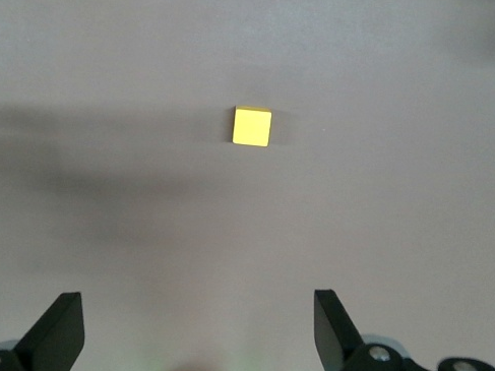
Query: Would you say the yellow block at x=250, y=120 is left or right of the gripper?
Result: right
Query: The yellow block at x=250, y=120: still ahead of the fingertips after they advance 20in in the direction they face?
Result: no
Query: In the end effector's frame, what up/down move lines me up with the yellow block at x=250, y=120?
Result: up by 2.5in
